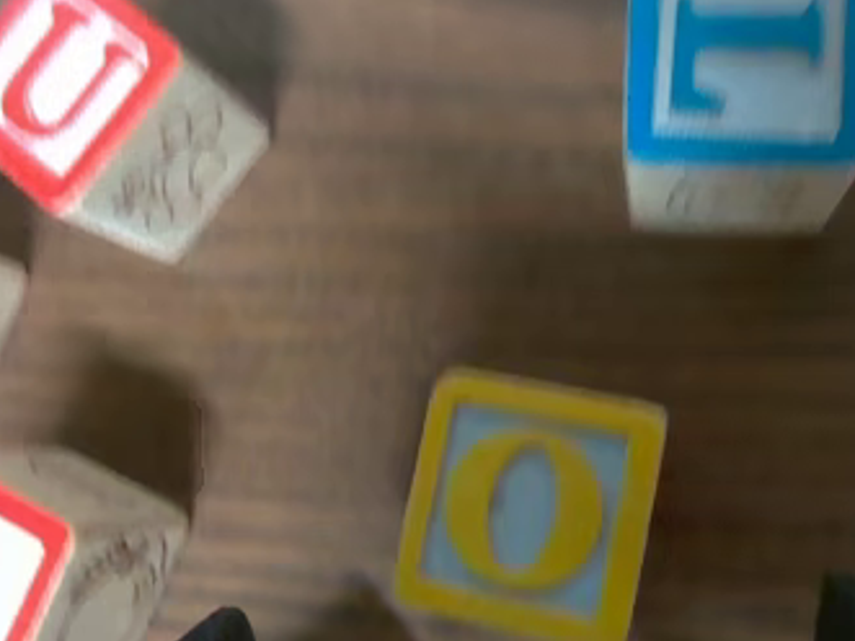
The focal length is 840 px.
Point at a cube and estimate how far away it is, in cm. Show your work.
Position in the image: (81, 96)
Opposite edges: (37, 203), (168, 36)
Size in the image = sqrt((168 - 37)**2 + (203 - 36)**2) = 212 px
True size ~ 3.1 cm
Depth = focal length * true size / size in the image = 840 * 3.1 / 212 = 12.3 cm
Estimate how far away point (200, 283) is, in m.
0.15
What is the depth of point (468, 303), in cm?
13.9
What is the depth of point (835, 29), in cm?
10.3
